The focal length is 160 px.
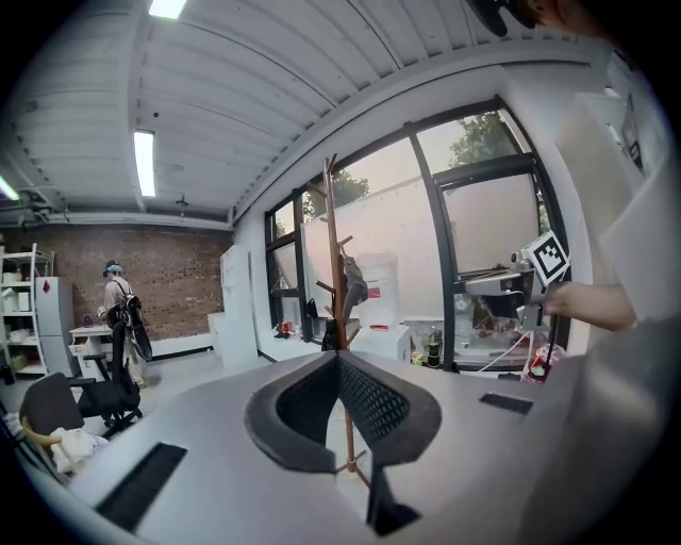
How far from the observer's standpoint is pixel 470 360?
1000 millimetres

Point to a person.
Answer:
(119,310)

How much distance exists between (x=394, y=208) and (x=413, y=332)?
119.6 cm

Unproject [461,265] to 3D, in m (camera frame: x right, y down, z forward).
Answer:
(0.940, -0.052, 1.065)

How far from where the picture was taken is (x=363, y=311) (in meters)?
0.946

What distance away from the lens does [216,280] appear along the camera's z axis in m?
2.915

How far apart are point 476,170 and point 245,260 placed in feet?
10.406

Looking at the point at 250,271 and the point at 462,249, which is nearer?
the point at 462,249

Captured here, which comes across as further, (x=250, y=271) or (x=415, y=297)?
(x=250, y=271)

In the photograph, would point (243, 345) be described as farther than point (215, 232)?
No

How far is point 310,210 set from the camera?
2174 millimetres

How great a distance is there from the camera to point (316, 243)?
2.080 metres

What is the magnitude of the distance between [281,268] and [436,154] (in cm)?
259.9

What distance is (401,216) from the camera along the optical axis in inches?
53.78

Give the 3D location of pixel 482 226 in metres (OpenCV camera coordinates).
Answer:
(1.089, -0.351, 0.958)

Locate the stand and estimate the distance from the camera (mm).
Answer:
[334,278], 596 mm

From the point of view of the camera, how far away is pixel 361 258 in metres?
0.946

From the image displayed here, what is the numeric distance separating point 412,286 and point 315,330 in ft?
4.862

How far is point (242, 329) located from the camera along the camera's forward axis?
7.600ft
